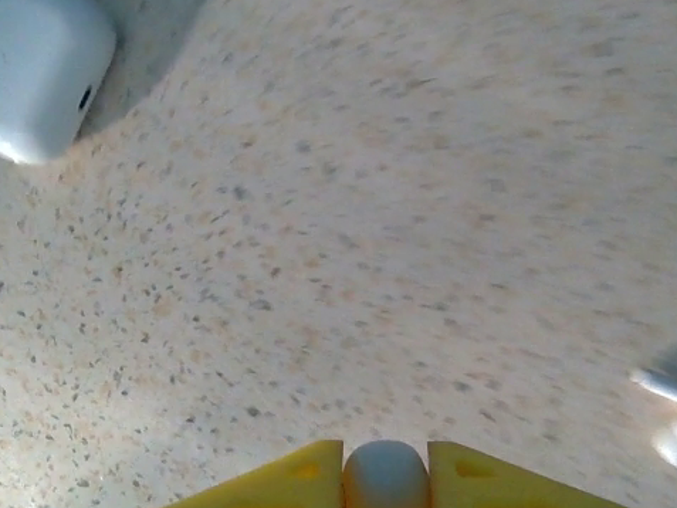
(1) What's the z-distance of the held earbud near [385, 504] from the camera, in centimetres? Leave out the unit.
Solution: 8.0
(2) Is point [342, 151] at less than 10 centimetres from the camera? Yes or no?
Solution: no
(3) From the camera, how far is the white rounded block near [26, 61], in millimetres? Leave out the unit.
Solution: 180
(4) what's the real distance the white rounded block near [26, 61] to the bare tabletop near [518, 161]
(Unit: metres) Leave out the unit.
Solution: 0.157
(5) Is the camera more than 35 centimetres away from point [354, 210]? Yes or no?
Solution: no
